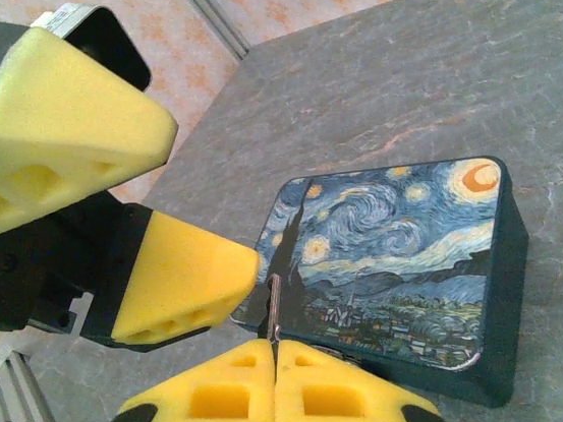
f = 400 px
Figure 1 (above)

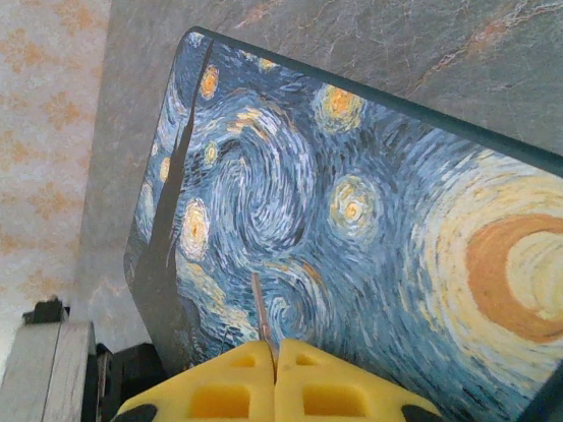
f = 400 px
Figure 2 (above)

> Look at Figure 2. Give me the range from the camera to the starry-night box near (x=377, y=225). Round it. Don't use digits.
Nine centimetres.
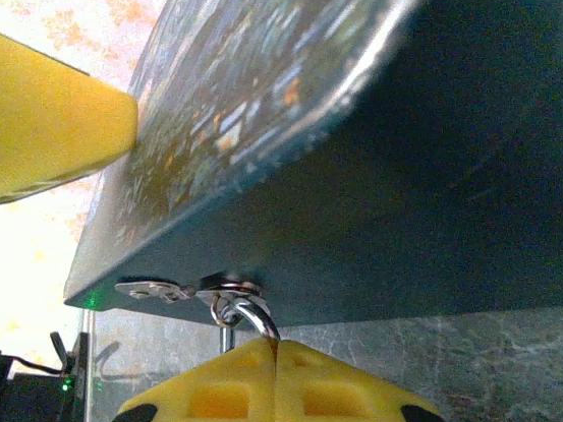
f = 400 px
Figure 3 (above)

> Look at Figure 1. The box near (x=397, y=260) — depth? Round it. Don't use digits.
Twenty-three centimetres.
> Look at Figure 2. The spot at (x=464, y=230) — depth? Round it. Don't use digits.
Seven centimetres.
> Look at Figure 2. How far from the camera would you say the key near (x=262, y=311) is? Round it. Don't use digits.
Twelve centimetres.
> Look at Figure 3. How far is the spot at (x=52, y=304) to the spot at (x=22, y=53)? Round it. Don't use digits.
Seventy-one centimetres.
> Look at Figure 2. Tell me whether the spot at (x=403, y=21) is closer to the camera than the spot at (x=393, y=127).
Nope.
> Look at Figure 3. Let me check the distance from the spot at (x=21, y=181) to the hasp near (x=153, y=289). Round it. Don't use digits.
Six centimetres.
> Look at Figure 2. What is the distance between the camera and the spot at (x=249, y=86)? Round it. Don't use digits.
Thirteen centimetres.
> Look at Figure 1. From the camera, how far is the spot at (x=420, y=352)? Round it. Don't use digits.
Nineteen centimetres.
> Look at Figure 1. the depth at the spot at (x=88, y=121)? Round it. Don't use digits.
Eight centimetres.
